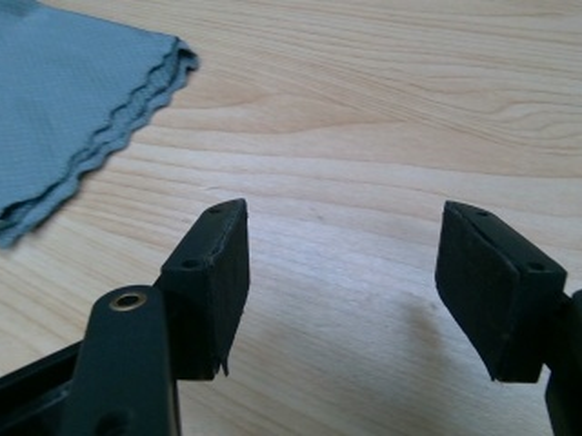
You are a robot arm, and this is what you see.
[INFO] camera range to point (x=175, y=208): 5.7 inches
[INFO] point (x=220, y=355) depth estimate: 2.9 inches
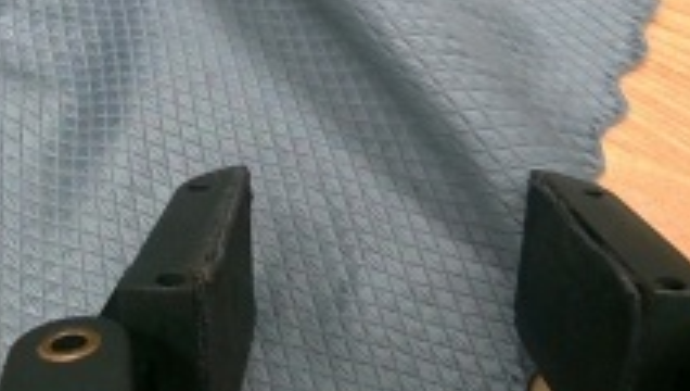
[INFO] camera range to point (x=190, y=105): 4.4 inches
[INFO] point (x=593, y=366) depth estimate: 2.9 inches
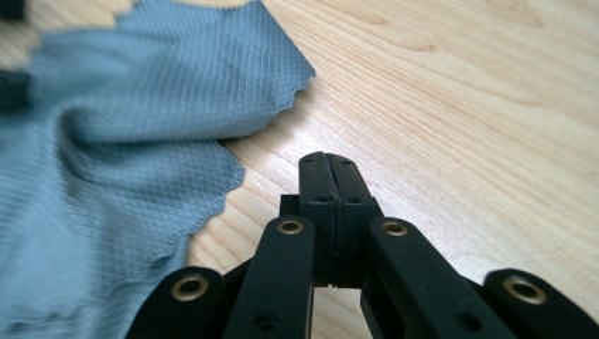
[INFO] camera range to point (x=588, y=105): 6.6 inches
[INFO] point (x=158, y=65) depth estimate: 6.0 inches
